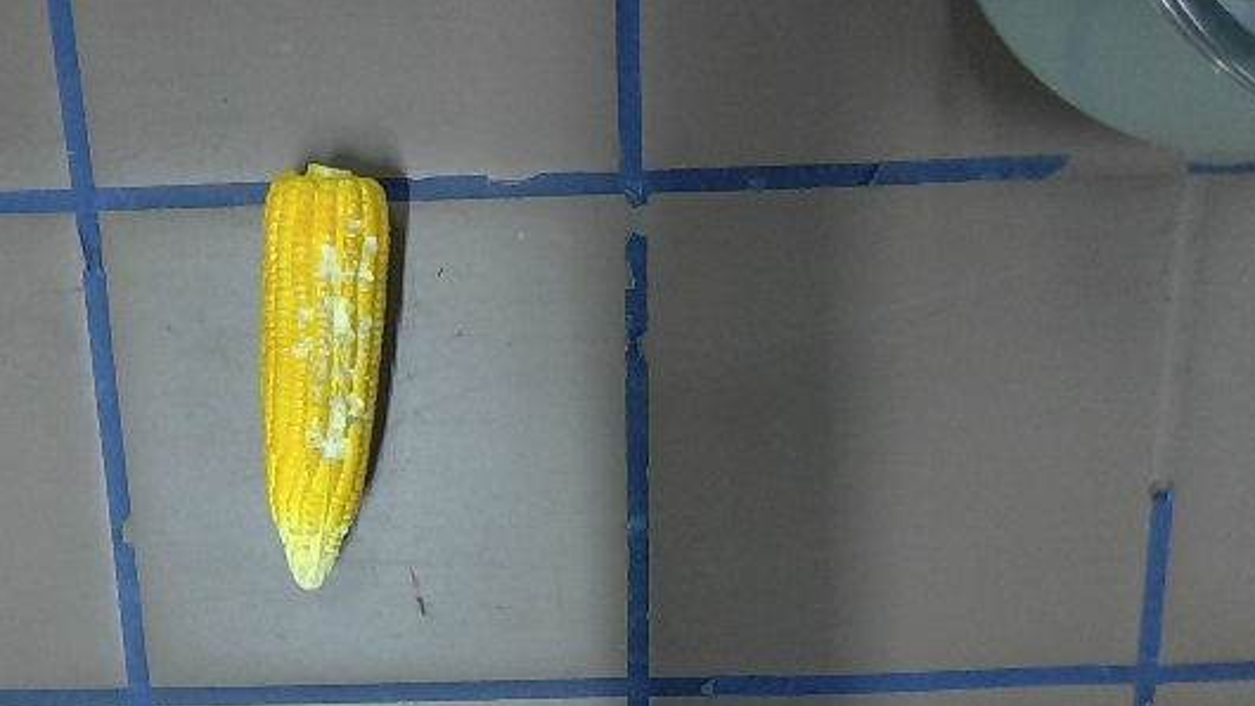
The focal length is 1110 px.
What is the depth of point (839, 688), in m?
0.518
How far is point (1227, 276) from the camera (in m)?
0.473
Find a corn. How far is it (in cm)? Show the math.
Location: (325, 216)
Endpoints: (315, 586), (328, 169)
Size in pixels = sqrt((328 - 315)^2 + (586 - 169)^2) = 417 px
Real size ≈ 17.4 cm
Distance = focal length * real size / size in pixels = 1110 * 17.4 / 417 = 46.3 cm
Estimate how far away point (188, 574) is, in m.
0.510
